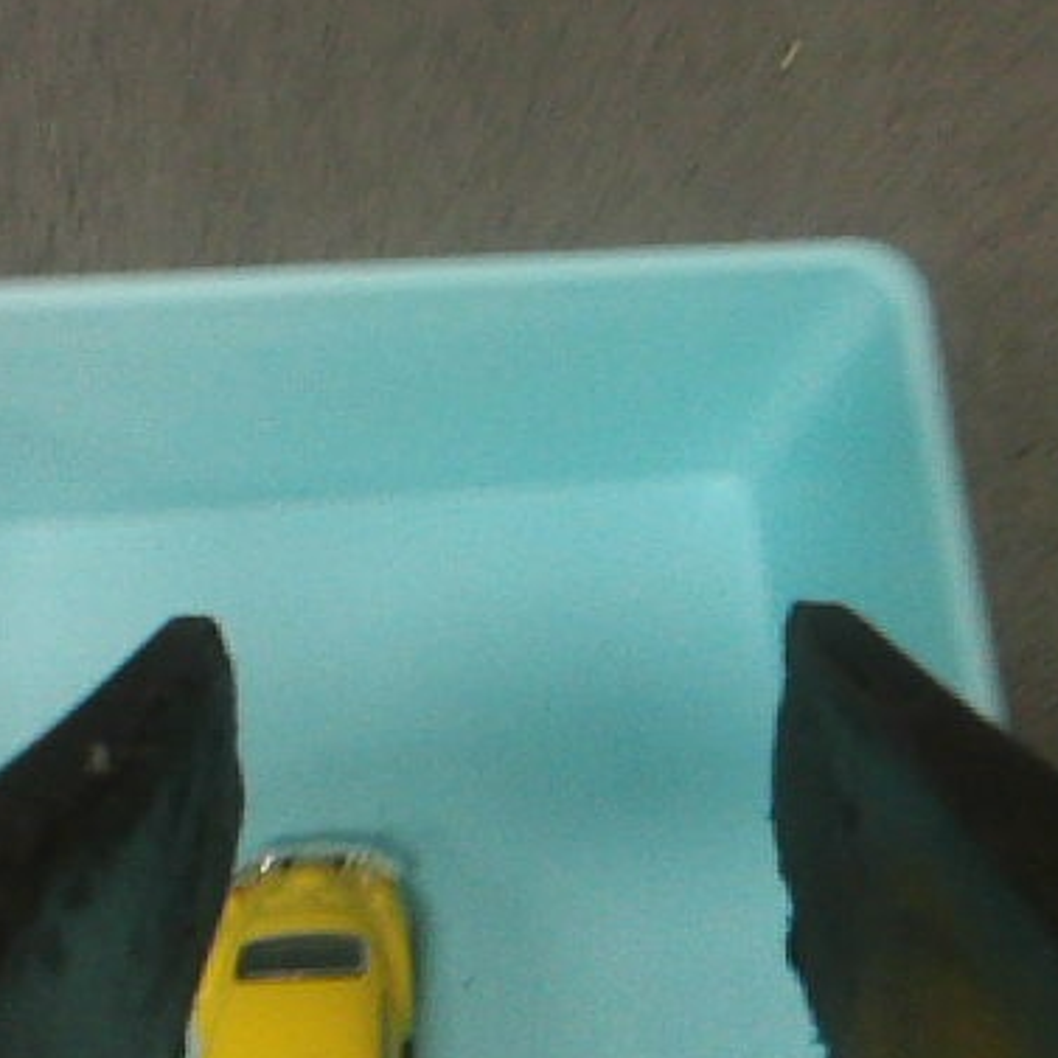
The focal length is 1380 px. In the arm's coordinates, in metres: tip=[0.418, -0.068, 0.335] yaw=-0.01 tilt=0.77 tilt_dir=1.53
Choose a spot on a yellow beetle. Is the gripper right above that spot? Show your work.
Yellow beetle: at (310, 1011)
Spot straight below the gripper: (438, 912)
Error right in the image ≈ -0.025 m
Error up in the image ≈ -0.020 m
Image right, in the arm's axes = (cos(yaw), sin(yaw)) = (cos(-0.01), sin(-0.01)) = (1.000, -0.010)
Image up, in the arm's axes = (-sin(yaw), cos(yaw)) = (0.010, 1.000)
Move = error right · image right + error up · image up = -0.025 · (1.000, -0.010) + (-0.020) · (0.010, 1.000) = (-0.025, -0.020) m
Target = tip + move = (0.418, -0.068) + (-0.025, -0.020) = (0.393, -0.088) m
Length of the move = √((-0.025)² + (-0.020)²) = 0.032 m
Lined up (within 0.02 m)? 0.032 ≥ 0.02, so no
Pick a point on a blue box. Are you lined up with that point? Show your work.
Blue box: at (500, 509)
Spot straight below the gripper: (438, 912)
Error right in the image ≈ 0.011 m
Error up in the image ≈ 0.094 m
Image right, in the arm's axes = (cos(yaw), sin(yaw)) = (cos(-0.01), sin(-0.01)) = (1.000, -0.010)
Image up, in the arm's axes = (-sin(yaw), cos(yaw)) = (0.010, 1.000)
Move = error right · image right + error up · image up = 0.011 · (1.000, -0.010) + 0.094 · (0.010, 1.000) = (0.012, 0.094) m
Target = tip + move = (0.418, -0.068) + (0.012, 0.094) = (0.430, 0.026) m
Length of the move = √(0.012² + 0.094²) = 0.095 m
Lined up (within 0.02 m)? 0.095 ≥ 0.02, so no
